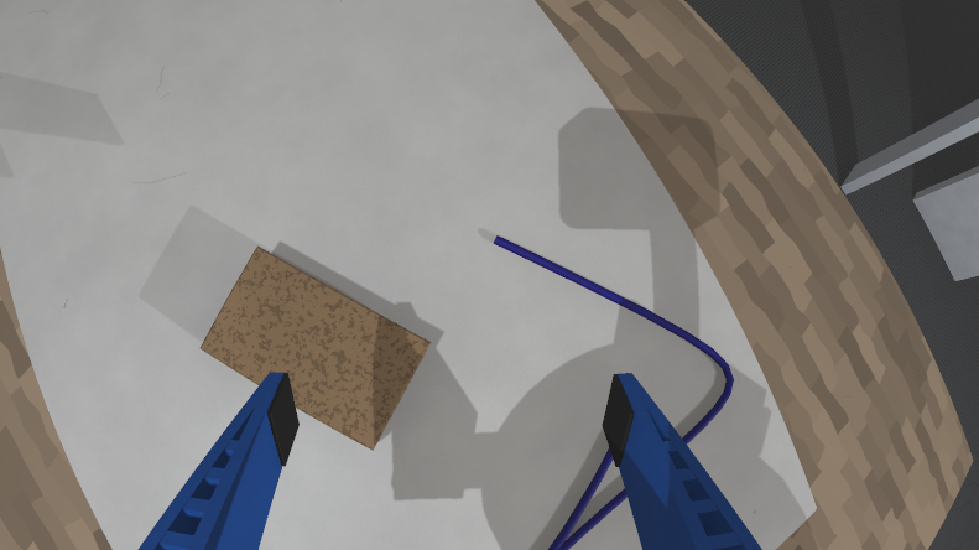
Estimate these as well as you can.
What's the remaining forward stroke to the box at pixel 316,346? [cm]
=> 7cm.
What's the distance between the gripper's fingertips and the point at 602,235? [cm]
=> 14cm.
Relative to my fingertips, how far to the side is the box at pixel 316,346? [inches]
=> Left 2in.
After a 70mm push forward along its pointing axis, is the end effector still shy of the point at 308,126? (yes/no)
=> Yes.
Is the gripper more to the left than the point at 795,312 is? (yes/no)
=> Yes.
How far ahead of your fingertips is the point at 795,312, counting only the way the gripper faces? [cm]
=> 11cm.
